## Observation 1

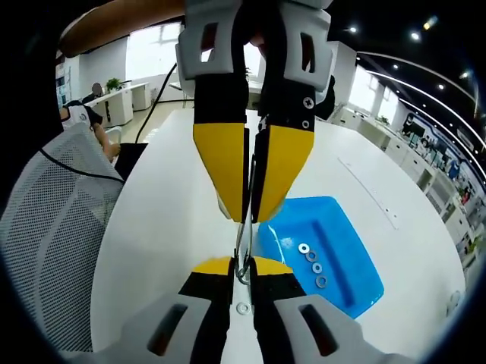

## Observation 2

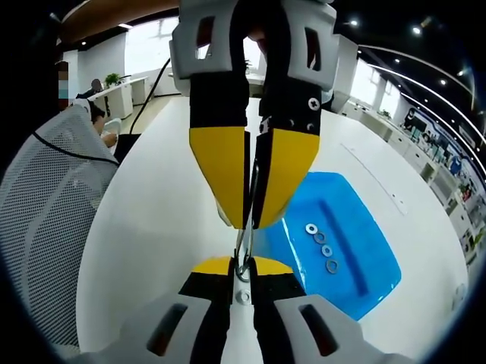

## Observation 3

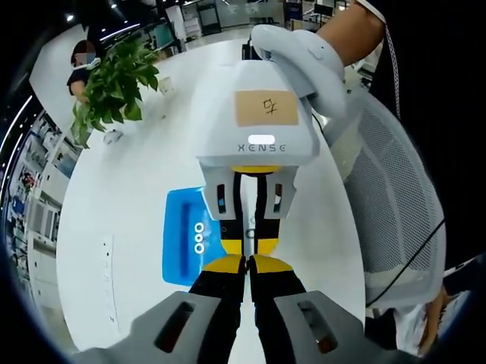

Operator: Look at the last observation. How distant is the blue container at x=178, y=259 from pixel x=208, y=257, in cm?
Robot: Approx. 6.0 centimeters.
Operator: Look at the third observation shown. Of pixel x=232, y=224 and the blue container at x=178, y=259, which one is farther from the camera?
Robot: The blue container at x=178, y=259.
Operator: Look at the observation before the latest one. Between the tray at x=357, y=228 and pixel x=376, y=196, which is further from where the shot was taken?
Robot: Pixel x=376, y=196.
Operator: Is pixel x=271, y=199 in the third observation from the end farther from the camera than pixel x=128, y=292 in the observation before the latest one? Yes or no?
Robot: No.
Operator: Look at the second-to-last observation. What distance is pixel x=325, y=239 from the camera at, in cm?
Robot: Approx. 17.4 centimeters.
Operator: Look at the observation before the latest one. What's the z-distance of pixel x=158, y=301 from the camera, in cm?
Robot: Approx. 4.8 centimeters.
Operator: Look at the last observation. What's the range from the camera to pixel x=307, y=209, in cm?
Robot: Approx. 28.4 centimeters.
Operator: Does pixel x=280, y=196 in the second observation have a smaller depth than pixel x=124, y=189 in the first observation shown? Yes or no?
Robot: Yes.
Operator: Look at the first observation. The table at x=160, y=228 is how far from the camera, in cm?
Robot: Approx. 20.0 centimeters.
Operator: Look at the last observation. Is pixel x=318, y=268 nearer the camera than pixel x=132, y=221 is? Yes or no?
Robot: Yes.
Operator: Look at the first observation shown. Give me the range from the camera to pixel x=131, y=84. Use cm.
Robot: Approx. 287.7 centimeters.
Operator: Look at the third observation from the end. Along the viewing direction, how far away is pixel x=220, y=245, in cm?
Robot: Approx. 19.7 centimeters.
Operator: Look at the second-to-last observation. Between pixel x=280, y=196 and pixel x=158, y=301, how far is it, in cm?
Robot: Approx. 7.3 centimeters.
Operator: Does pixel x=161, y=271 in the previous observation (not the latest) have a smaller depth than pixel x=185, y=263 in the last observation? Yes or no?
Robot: Yes.
